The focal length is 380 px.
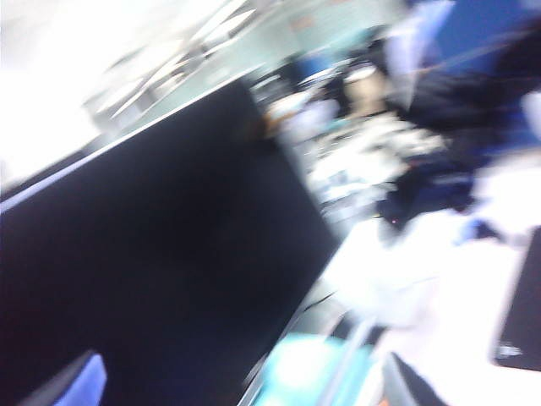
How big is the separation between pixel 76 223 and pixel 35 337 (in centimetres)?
10.3

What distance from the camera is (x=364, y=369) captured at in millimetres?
523

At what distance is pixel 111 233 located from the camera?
1.260ft

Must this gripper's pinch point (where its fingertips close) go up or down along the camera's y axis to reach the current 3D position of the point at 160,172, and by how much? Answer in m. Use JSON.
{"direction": "up", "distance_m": 0.073}

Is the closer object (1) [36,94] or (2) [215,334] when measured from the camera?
(2) [215,334]

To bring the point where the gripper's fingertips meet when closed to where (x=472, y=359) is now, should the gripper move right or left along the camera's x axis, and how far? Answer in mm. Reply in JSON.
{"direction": "right", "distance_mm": 284}

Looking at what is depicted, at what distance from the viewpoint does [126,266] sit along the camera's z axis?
38.9 centimetres

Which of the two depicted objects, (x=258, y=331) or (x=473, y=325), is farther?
(x=473, y=325)

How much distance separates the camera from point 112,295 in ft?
1.231

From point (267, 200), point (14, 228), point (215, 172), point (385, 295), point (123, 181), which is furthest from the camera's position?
point (385, 295)

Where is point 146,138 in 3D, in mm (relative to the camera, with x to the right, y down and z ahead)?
(-145, -73, 427)

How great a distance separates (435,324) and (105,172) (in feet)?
1.807

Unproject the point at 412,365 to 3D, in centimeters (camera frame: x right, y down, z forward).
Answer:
(20.7, 24.8, 59.0)

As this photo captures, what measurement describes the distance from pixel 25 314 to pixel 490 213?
2.728ft

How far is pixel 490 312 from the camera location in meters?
0.598

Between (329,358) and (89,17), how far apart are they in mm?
3770

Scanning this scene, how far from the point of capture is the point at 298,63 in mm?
3759

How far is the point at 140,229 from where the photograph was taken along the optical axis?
0.405m

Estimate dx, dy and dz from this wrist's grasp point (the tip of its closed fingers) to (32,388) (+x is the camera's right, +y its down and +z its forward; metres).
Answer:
(-0.195, 0.116, 0.224)

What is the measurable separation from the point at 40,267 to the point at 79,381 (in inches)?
11.98

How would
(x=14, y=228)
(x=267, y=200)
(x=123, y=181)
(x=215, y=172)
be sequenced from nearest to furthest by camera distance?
(x=14, y=228)
(x=123, y=181)
(x=215, y=172)
(x=267, y=200)

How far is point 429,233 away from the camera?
2.436ft

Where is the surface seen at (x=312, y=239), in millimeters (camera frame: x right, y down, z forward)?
(53, 55, 591)

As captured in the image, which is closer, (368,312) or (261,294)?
(261,294)

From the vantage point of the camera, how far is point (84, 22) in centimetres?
332.2

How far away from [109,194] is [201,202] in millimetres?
107

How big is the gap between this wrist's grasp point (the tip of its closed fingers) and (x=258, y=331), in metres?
0.415
